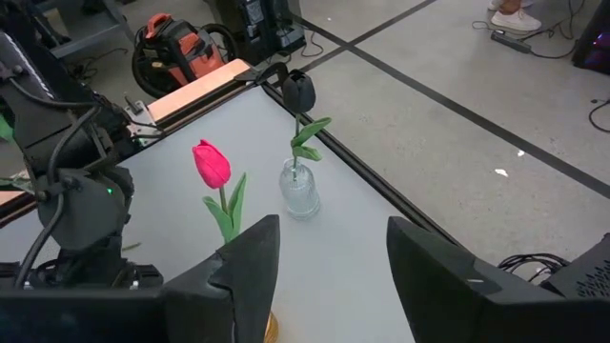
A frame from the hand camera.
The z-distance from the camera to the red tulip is 11 inches.
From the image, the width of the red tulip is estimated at 1 inch.
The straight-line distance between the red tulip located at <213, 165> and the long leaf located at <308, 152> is 6 inches.
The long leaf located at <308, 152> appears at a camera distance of 15 inches.
